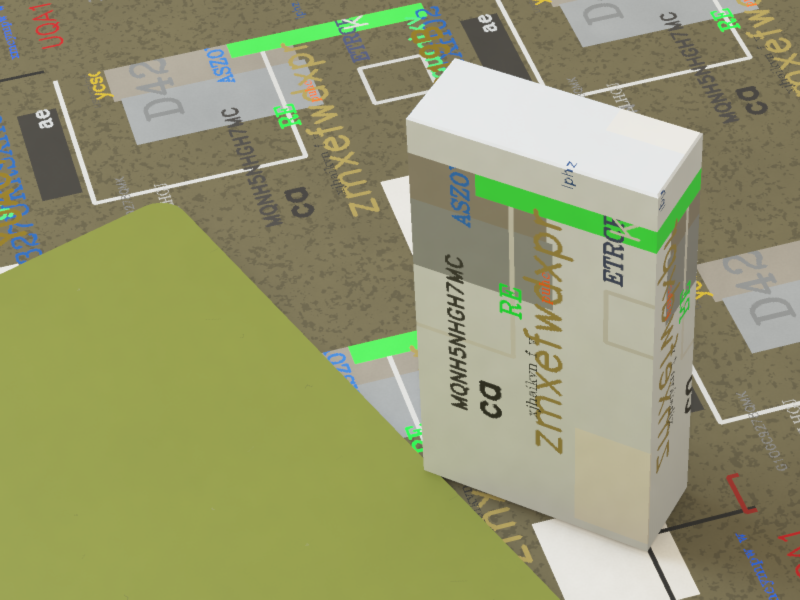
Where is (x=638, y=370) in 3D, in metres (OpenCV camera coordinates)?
(0.082, 0.024, 0.963)

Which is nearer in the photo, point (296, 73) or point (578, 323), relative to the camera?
point (578, 323)

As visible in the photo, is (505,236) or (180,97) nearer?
(505,236)

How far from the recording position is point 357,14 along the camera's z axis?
1.268 metres

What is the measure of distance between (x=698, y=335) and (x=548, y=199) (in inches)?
7.80

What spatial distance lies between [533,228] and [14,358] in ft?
0.874

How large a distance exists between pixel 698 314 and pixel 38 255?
275 millimetres

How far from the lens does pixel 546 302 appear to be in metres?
0.964

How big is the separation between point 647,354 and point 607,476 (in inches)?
2.76

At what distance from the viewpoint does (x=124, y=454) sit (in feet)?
3.519

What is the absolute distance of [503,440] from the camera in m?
1.024

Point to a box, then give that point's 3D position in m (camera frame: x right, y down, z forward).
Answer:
(554,298), at (0.053, -0.001, 0.961)

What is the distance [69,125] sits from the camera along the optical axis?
122.0 centimetres

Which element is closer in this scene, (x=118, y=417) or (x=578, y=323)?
(x=578, y=323)

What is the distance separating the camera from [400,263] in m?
1.147

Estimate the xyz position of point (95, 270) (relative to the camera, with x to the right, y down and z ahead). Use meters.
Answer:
(-0.126, -0.012, 1.148)

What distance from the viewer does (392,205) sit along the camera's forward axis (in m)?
1.173

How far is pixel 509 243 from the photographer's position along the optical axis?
954mm
